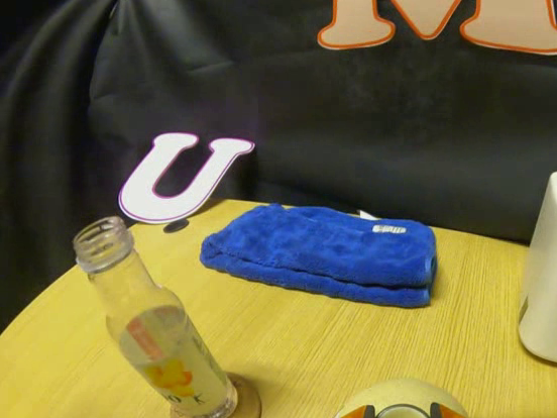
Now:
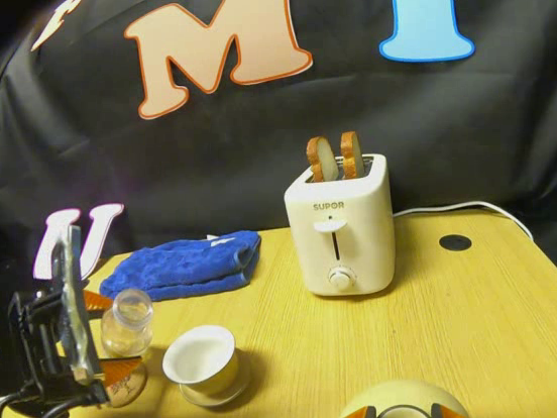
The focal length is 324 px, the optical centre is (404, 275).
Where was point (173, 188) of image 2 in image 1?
[333, 142]
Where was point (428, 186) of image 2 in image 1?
out of view
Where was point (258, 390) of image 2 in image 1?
out of view
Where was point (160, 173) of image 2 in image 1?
[321, 119]
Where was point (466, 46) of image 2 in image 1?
out of view
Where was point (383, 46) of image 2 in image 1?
out of view
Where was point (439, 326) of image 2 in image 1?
out of view
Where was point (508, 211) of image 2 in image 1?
out of view
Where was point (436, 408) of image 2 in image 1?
on the gripper
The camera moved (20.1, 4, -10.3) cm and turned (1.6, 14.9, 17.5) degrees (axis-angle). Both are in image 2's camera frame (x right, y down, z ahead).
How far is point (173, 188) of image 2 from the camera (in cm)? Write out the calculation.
Same point in image 1: (333, 142)
Lens distortion: too large to triangulate
Depth by eye ≈ 59.1 cm
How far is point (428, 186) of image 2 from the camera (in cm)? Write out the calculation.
Same point in image 1: out of view, so can't triangulate
Depth by eye ≈ 60.7 cm
